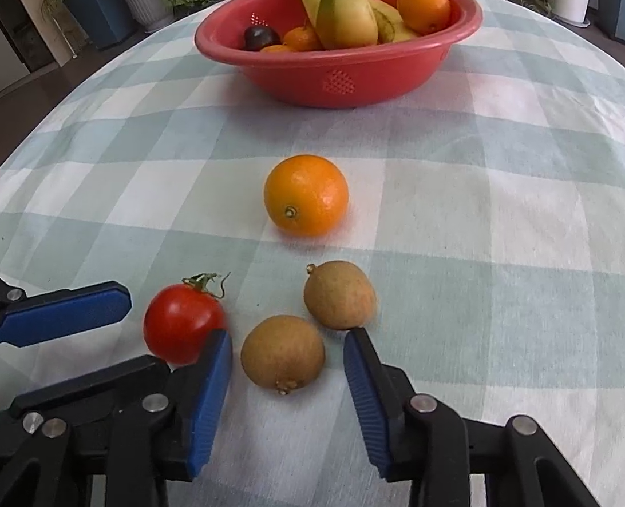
How far does the round table located at (570, 252) lie from the point of view of this shot? Reply in plain English.
About 5.0 inches from the camera.

Can you tell how far the red bowl located at (341, 80) is from the camera? Reply in plain English.
Roughly 6.6 inches from the viewpoint.

Which of these two is further from the camera: the surface at (504, 146), the orange located at (306, 203)? Reply in plain English.
The surface at (504, 146), it's more distant.

What is the distance between the camera and the surface at (0, 100)? Reply in plain English.
85.6 inches or so.

Given the red tomato located at (184, 323) and the surface at (296, 118), return the one farther from the camera. Reply in plain English.
My answer is the surface at (296, 118).

Can you estimate how far the orange located at (306, 203) is from the surface at (504, 146)? Reply in plain English.
Straight line: 4.6 inches.

Please identify which of the surface at (411, 331) and the surface at (186, 175) is nearest the camera. Reply in plain English.
The surface at (411, 331) is nearer.

